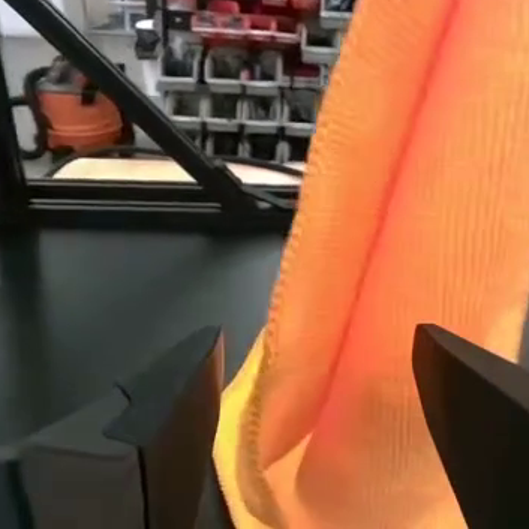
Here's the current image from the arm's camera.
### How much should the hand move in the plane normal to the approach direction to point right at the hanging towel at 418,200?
The in-plane displacement from the gripper axis to the hanging towel at 418,200 amounts to 0.027 m right and 0.027 m up.

